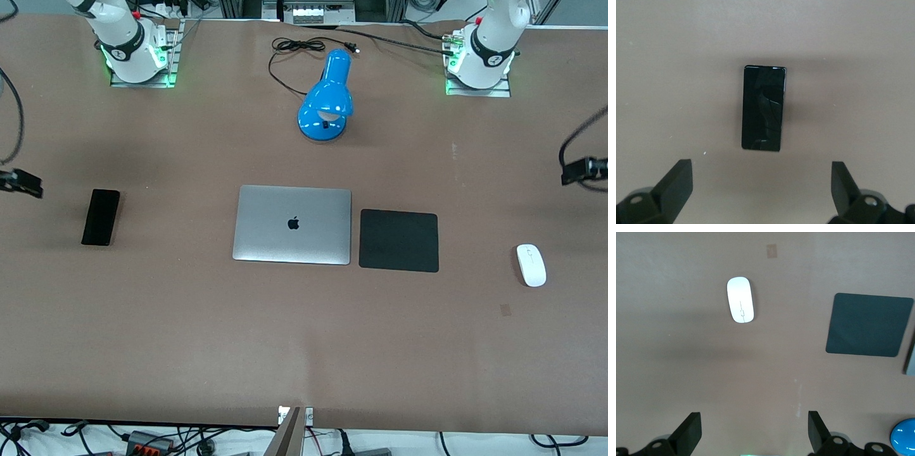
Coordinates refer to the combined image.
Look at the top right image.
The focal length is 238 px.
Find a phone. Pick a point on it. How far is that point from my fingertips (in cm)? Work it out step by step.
Where the fingertips would meet: pixel (764, 166), depth ~ 16.4 cm
Phone: pixel (763, 108), depth ~ 42.0 cm
Forward = object depth - fingertip depth = 42.0 - 16.4 = 25.6 cm
Right of the fingertips ~ -1.7 cm
Down from the fingertips ~ -1.1 cm
Distance = sqrt(forward**2 + right**2 + down**2) = sqrt(25.6**2 + (-1.7)**2 + (-1.1)**2) = 25.7 cm
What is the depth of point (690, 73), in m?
0.41
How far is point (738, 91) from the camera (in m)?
0.42
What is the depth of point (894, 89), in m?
0.42
